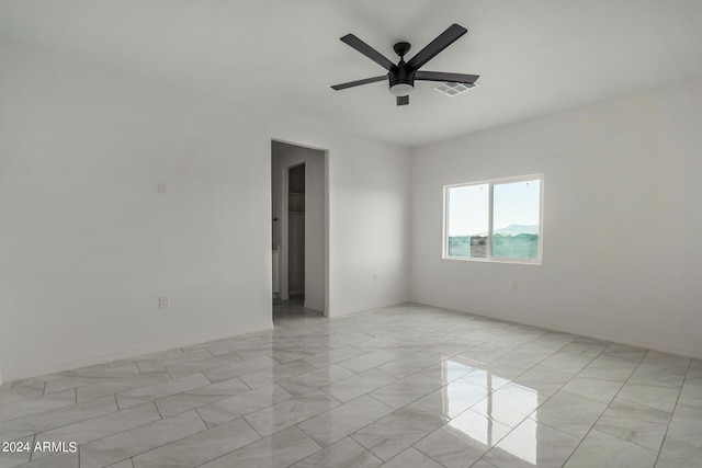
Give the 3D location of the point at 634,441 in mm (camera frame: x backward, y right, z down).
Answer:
(-1954, 1674, 1224)

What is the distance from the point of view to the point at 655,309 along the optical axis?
351 centimetres

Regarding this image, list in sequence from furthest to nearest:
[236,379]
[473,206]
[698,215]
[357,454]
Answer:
[473,206] → [698,215] → [236,379] → [357,454]

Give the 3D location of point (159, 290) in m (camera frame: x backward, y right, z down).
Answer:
(-3.39, -1.96, 0.58)

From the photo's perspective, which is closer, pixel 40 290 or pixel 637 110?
pixel 40 290

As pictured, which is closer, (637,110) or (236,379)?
(236,379)

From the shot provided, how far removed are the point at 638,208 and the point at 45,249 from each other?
5.79 metres

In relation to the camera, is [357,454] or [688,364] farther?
[688,364]

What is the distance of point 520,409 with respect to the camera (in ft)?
7.59

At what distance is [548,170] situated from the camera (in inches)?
168

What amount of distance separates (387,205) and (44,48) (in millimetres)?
4420

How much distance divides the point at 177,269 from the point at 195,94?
6.26 feet

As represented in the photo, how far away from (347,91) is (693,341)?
4.33 m

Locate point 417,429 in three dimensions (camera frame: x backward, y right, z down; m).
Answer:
(-2.06, 0.41, 1.21)

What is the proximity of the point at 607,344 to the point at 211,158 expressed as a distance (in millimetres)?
4880

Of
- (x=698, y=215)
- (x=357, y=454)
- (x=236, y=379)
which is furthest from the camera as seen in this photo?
(x=698, y=215)

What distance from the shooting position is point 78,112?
297 cm

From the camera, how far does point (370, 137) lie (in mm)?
5312

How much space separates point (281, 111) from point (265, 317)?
103 inches

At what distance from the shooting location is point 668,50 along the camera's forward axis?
2.78 meters

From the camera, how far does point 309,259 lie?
5445 millimetres

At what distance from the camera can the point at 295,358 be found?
3.20 meters

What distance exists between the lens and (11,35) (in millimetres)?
2594
